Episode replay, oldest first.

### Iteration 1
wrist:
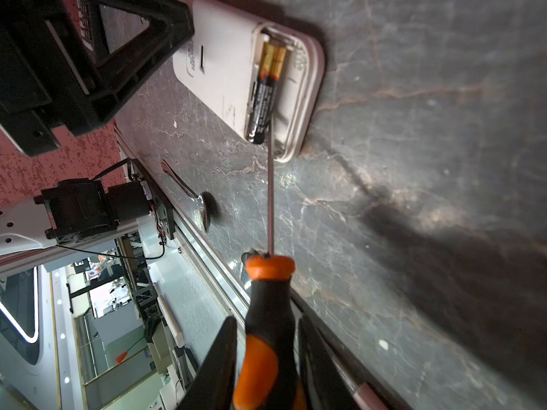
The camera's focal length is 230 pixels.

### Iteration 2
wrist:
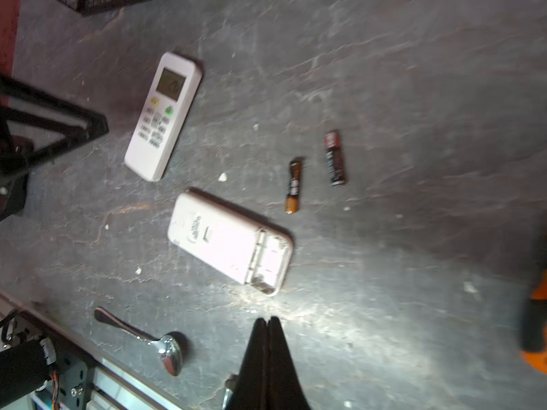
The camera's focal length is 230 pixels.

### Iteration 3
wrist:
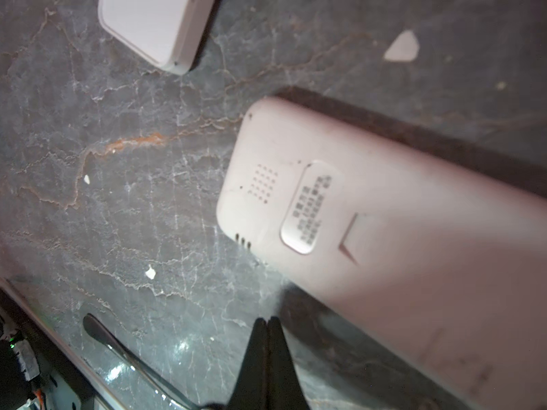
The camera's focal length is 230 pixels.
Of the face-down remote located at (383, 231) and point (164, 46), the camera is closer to the face-down remote located at (383, 231).
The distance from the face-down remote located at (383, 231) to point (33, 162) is 26.6 cm.
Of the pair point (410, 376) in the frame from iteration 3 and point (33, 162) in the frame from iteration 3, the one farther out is point (33, 162) in the frame from iteration 3.
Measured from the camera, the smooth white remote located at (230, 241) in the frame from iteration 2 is 21.6 cm away.
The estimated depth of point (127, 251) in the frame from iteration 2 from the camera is 28.7 cm.
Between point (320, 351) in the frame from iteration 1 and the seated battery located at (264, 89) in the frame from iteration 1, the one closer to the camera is point (320, 351) in the frame from iteration 1.
